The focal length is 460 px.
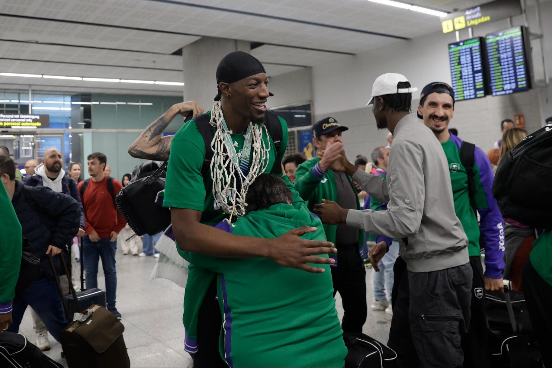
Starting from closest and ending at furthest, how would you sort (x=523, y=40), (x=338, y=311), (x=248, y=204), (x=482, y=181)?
(x=248, y=204) < (x=482, y=181) < (x=338, y=311) < (x=523, y=40)

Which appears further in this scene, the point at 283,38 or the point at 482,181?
the point at 283,38

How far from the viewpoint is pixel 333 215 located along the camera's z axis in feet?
7.26

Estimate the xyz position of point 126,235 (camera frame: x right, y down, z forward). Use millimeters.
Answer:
(-3425, 1173, 10586)

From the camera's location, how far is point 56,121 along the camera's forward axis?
15945mm

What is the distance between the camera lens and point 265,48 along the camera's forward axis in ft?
37.1

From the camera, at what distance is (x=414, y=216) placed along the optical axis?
2.07m

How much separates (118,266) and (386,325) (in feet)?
19.4

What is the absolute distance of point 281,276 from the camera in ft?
4.67

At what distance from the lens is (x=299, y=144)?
1419cm

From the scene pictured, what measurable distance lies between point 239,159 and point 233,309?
546 mm

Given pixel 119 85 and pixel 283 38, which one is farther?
pixel 119 85

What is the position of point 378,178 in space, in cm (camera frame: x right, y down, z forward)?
(59, -3, 267)

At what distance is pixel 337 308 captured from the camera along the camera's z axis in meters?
5.26

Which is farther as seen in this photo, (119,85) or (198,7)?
(119,85)

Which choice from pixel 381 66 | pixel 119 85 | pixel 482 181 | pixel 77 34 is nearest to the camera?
pixel 482 181

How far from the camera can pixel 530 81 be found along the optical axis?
7.75 meters

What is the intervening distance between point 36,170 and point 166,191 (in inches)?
191

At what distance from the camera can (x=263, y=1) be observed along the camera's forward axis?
8.16m

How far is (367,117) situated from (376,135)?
21.6 inches

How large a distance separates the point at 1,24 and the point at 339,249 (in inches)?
329

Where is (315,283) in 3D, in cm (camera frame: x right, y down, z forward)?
(13, 32, 146)

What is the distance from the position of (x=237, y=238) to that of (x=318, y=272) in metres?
0.27
